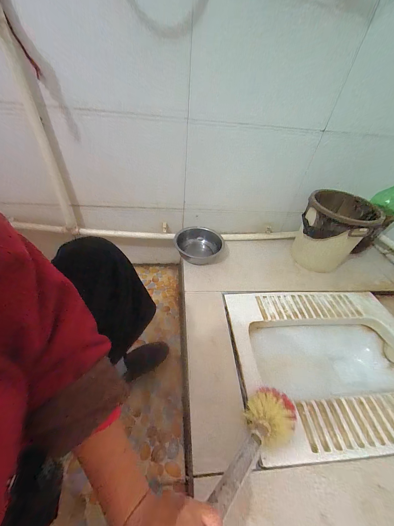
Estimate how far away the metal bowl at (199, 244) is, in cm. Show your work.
Edges: (174, 245), (225, 245)
True span ~ 19.1 cm
Span in pixels = 225 - 174 = 51 px
Focal length ~ 210 px
Depth = focal length * true span / span in pixels = 210 * 19.1 / 51 = 78.6 cm
